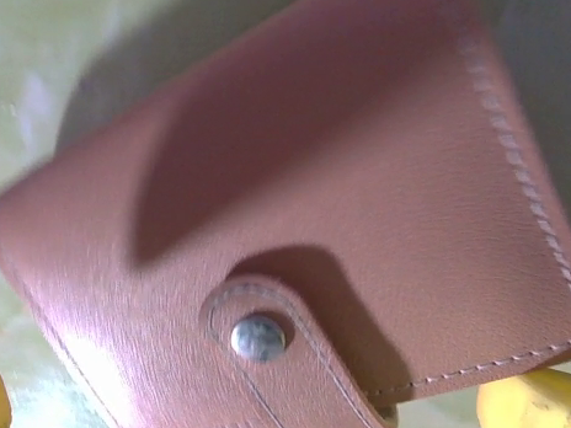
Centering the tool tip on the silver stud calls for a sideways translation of 2 mm to the right.
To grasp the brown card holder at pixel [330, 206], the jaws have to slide right.
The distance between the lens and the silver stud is 85 mm.
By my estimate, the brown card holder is 78 mm from the camera.
